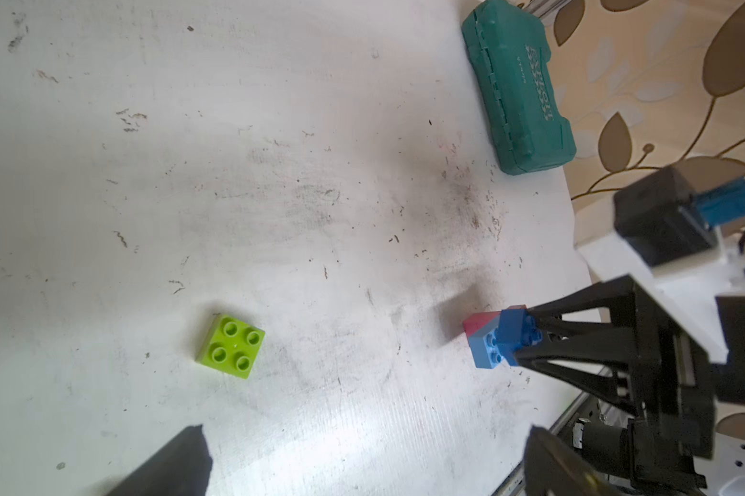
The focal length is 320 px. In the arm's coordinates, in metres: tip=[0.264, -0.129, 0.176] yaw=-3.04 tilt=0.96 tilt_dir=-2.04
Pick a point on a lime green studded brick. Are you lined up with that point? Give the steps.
Lime green studded brick: at (228, 353)
Where the gripper would land if lowered straight down: (220, 401)
Error right in the picture ≈ -0.004 m
Error up in the picture ≈ 0.029 m
Picture right, in the arm's axes = (cos(yaw), sin(yaw)) = (cos(-3.04), sin(-3.04)) = (-0.995, -0.101)
Picture up, in the arm's axes = (-sin(yaw), cos(yaw)) = (0.101, -0.995)
Move = error right × picture right + error up × picture up = -0.004 × (-0.995, -0.101) + 0.029 × (0.101, -0.995) = (0.007, -0.028) m
New position = tip + move = (0.264, -0.129) + (0.007, -0.028) = (0.271, -0.157) m
Length of the move = √(0.007² + (-0.028)²) = 0.029 m
Lined up (within 0.02 m)? 0.029 ≥ 0.02, so no
